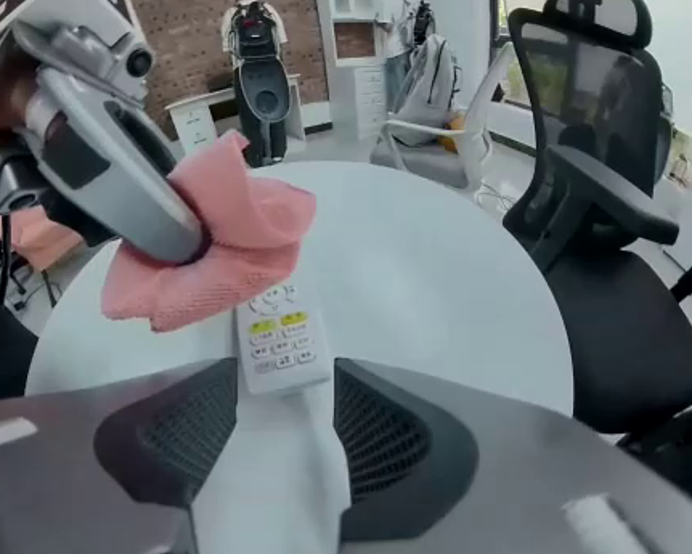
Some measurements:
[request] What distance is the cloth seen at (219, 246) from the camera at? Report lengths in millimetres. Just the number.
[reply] 90
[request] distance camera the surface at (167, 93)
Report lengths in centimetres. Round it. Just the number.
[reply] 148
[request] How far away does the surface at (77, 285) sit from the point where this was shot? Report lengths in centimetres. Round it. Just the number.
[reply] 18
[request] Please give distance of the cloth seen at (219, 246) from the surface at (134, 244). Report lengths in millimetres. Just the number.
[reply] 35
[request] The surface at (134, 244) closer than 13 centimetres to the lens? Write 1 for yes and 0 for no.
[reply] 1
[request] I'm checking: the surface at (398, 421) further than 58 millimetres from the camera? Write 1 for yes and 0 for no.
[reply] 1
